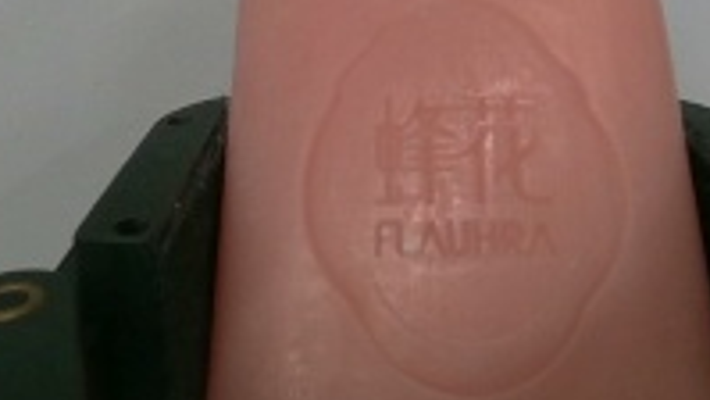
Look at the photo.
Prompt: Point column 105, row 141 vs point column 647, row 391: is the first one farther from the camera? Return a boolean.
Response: true

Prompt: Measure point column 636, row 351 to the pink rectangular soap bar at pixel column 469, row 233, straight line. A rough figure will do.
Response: 2 centimetres

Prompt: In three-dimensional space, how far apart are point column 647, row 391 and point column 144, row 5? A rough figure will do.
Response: 10 centimetres

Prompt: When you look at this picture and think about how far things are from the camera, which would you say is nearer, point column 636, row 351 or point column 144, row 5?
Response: point column 636, row 351

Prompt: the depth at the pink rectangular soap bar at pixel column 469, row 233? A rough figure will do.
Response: 7 centimetres

